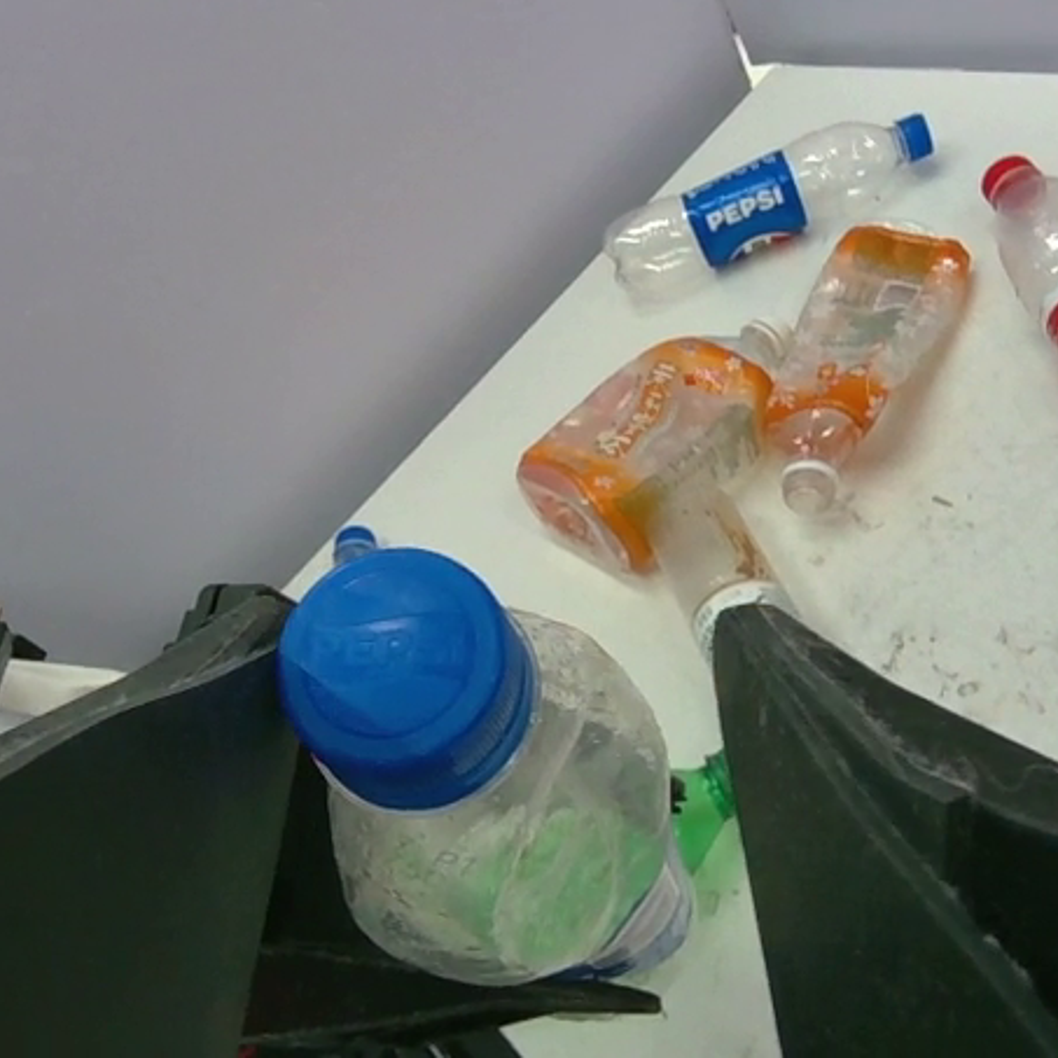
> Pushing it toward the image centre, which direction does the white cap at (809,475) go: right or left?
left
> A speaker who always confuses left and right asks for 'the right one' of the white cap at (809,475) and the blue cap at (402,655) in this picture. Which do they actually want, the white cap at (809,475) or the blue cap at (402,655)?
the blue cap
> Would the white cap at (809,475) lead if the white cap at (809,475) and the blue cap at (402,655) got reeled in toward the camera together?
no
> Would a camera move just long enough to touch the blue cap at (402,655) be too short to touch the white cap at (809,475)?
yes
